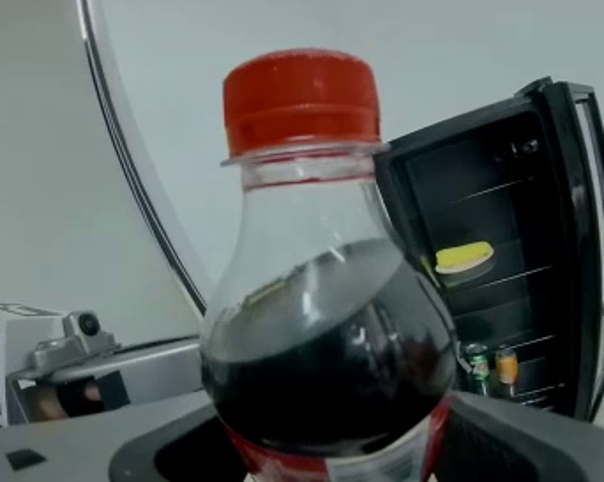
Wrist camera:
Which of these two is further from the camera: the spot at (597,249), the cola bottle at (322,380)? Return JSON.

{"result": "spot at (597,249)"}

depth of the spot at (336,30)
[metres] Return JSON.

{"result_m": 1.127}

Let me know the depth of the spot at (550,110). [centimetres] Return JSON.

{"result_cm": 32.6}

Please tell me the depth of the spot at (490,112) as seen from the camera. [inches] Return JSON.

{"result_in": 16.0}

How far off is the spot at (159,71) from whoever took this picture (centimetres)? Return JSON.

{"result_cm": 67.9}

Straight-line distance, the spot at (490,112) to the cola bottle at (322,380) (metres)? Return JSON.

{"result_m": 0.571}

